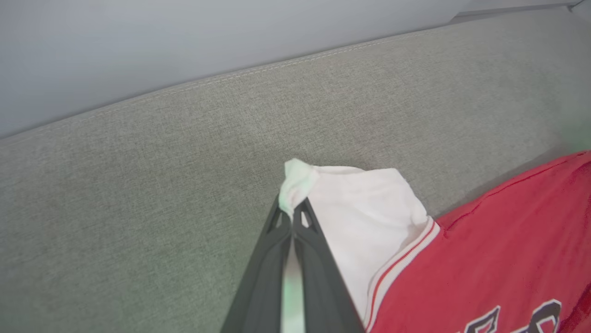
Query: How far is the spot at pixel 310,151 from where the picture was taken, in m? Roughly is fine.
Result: 0.20 metres
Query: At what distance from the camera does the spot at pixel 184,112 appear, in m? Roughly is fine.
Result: 0.19 metres
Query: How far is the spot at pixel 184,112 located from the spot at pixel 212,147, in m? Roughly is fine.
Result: 0.04 metres
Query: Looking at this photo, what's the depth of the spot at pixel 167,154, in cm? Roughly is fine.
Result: 18 centimetres
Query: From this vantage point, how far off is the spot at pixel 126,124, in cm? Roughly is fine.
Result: 18 centimetres
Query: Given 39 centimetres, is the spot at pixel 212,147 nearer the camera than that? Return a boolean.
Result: true
